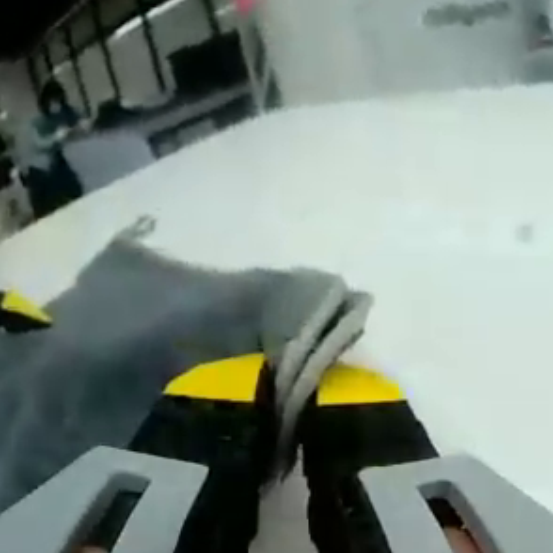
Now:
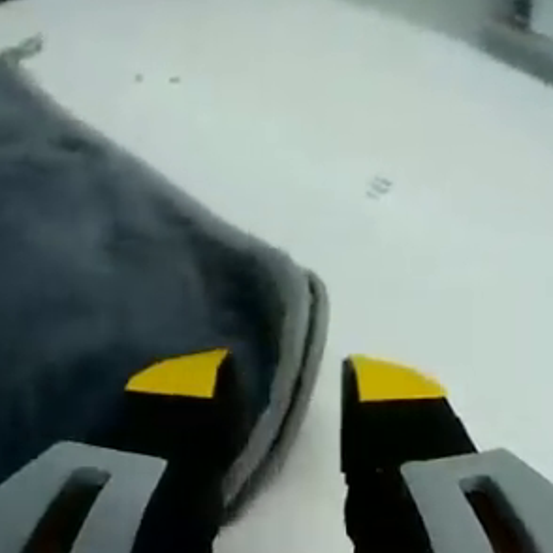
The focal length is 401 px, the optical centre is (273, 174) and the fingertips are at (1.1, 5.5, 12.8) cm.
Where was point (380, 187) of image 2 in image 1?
[523, 233]
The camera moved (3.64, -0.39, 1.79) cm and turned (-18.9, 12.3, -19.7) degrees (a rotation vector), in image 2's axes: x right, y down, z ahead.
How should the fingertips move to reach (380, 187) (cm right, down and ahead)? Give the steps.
In image 1: (523, 233)
Lens distortion: too large to triangulate
Depth ≈ 26.5 cm
Right of the camera ≈ 7.3 cm
Down from the camera ≈ 0.9 cm
Offset = (right, down, depth) - fingertips = (7.3, 0.9, 26.5) - (1.1, 5.5, 12.8) = (6.2, -4.6, 13.7) cm
Would the fingertips close on that exact spot? no
